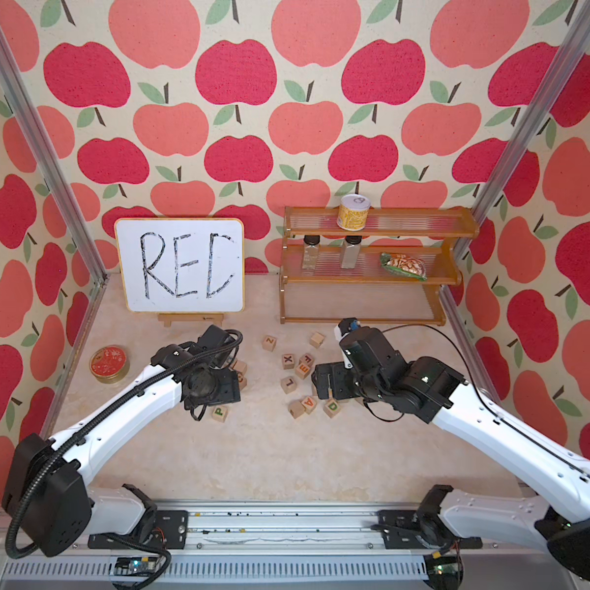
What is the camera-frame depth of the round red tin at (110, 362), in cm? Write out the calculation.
True size ≈ 9.7 cm
Edges: (96, 376), (123, 349)
Size in the image = √((123 - 96)² + (376 - 349)²) = 38 px
Focal length ≈ 360 px
Distance = focal length × true size / size in the image = 360 × 9.7 / 38 = 91.9 cm
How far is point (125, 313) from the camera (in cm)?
108.0
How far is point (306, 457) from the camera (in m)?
0.850
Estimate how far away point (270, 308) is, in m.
1.150
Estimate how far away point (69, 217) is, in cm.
105.3
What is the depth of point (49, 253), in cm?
95.3
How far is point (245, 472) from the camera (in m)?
0.832
